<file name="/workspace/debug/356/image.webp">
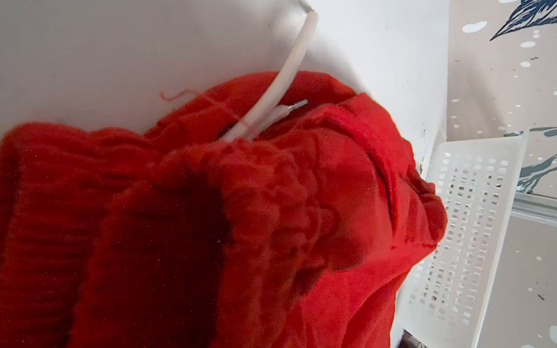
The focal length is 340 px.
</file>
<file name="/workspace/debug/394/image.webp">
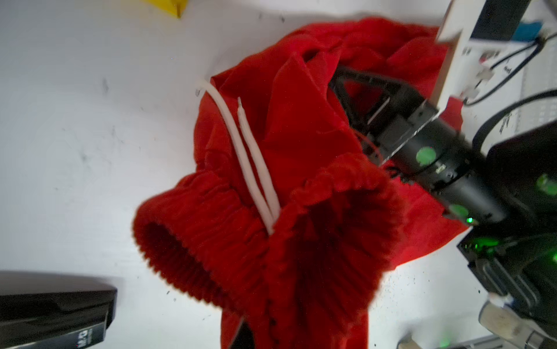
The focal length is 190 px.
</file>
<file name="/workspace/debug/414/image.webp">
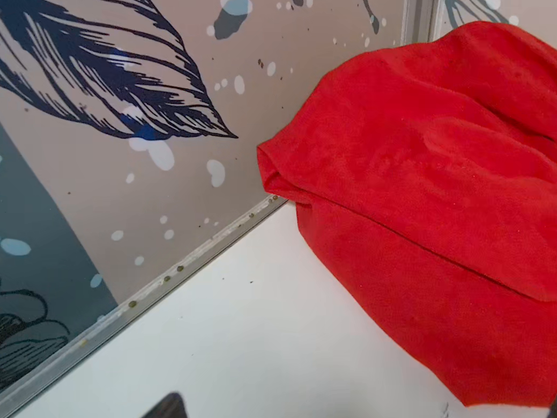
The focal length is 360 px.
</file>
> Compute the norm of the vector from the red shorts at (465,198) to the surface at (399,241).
A straight line from the red shorts at (465,198) to the surface at (399,241) would be 4.6 centimeters long.
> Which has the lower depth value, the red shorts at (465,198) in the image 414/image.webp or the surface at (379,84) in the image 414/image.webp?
Between the red shorts at (465,198) in the image 414/image.webp and the surface at (379,84) in the image 414/image.webp, the one more in the foreground is the red shorts at (465,198) in the image 414/image.webp.
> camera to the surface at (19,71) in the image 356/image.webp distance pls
The depth of the surface at (19,71) in the image 356/image.webp is 6.7 centimeters.
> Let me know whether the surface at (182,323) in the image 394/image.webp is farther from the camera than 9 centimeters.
Yep
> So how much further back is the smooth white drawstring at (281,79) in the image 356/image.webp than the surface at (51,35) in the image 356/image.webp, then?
The smooth white drawstring at (281,79) in the image 356/image.webp is more remote from the camera than the surface at (51,35) in the image 356/image.webp by 6.0 centimeters.
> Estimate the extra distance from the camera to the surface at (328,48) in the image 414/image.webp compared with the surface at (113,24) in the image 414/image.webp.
Relative to the camera, the surface at (328,48) in the image 414/image.webp is deeper than the surface at (113,24) in the image 414/image.webp by 13.9 centimeters.
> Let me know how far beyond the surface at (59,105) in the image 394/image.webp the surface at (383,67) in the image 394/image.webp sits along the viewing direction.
Subtracting the depth of the surface at (59,105) in the image 394/image.webp from that of the surface at (383,67) in the image 394/image.webp gives 7.7 centimeters.
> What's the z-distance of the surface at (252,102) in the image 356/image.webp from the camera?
The surface at (252,102) in the image 356/image.webp is at a depth of 12.5 centimeters.
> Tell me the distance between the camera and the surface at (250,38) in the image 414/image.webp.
From where the picture was taken, the surface at (250,38) in the image 414/image.webp is about 32.3 centimeters away.
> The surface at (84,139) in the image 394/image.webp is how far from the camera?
The camera sees the surface at (84,139) in the image 394/image.webp at a depth of 16.6 centimeters.
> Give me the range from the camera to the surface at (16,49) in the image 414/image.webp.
The surface at (16,49) in the image 414/image.webp lies at roughly 23.0 centimeters from the camera.
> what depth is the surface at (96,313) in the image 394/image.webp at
The estimated depth of the surface at (96,313) in the image 394/image.webp from the camera is 16.9 centimeters.
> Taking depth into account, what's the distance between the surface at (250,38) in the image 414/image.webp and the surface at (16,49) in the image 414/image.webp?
From the surface at (250,38) in the image 414/image.webp to the surface at (16,49) in the image 414/image.webp it is 15.8 centimeters.
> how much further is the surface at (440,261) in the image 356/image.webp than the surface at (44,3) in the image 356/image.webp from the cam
The front-to-back separation from the surface at (44,3) in the image 356/image.webp back to the surface at (440,261) in the image 356/image.webp is 47.8 centimeters.
